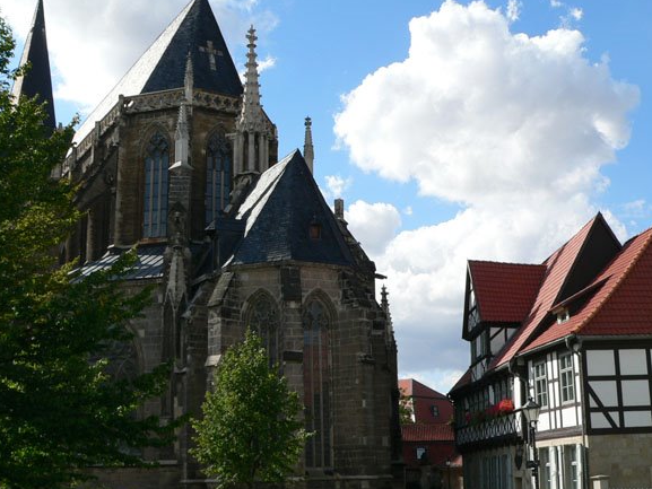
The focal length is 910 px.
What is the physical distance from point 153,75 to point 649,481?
30.9 m

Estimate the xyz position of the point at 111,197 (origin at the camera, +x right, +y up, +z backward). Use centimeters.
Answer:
(-1034, 228, -4429)

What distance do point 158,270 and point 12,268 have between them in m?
22.0

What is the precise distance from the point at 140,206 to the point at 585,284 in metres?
22.2

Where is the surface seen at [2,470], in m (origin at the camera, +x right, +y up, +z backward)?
(-5.08, -3.55, -14.39)

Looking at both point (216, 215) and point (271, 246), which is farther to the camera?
point (216, 215)

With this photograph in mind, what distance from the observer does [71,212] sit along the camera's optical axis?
19608 mm

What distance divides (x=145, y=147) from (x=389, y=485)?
66.0 feet

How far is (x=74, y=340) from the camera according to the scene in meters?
15.0

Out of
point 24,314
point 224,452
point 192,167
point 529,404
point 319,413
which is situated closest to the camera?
point 24,314

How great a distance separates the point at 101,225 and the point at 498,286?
21.0 m

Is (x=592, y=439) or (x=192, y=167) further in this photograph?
(x=192, y=167)

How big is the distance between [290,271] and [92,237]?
16.1m

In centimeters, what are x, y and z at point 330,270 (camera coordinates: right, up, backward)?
(17, -95, -3322)

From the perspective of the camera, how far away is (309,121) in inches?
1739

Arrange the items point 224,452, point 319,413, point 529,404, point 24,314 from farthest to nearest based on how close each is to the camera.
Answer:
point 319,413
point 224,452
point 529,404
point 24,314

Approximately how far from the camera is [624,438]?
22760 mm

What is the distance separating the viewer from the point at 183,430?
33617 mm

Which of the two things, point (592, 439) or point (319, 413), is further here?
point (319, 413)

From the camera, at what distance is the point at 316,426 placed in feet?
105

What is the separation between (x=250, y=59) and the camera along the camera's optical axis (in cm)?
4106

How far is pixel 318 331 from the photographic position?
32987 millimetres

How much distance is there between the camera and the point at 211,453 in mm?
24943
